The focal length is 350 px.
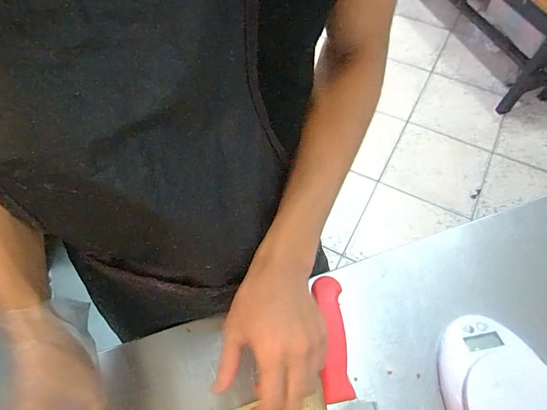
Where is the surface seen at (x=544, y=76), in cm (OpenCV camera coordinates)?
(123.8, -57.7, 170.6)

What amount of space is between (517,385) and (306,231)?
0.264m

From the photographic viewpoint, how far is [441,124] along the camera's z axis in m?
1.785

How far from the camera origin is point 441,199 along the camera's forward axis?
155.9 cm

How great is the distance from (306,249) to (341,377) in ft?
0.476

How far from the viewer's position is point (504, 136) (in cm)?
169.8

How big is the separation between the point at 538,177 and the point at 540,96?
41.1cm

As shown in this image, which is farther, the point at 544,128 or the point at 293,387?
the point at 544,128

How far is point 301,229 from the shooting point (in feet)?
1.101

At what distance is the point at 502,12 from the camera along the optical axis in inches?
78.54

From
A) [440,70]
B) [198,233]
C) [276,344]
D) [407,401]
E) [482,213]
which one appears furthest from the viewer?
[440,70]

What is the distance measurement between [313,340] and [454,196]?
1.483m

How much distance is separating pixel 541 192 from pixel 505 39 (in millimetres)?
925

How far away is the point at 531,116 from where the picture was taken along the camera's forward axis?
1.682 m

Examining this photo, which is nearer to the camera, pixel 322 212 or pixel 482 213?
pixel 322 212

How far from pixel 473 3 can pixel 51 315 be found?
256.1 centimetres

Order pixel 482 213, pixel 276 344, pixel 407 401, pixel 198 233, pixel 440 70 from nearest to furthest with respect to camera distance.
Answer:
pixel 276 344, pixel 198 233, pixel 407 401, pixel 482 213, pixel 440 70

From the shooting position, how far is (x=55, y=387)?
273mm

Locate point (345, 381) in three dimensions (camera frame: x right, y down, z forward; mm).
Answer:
(74, 184, 355)

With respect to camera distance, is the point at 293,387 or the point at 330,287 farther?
the point at 330,287

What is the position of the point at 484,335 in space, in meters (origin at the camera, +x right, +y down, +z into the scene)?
(0.238, 0.149, 0.396)

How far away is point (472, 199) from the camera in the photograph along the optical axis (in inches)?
60.10

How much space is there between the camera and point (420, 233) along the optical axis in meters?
1.475
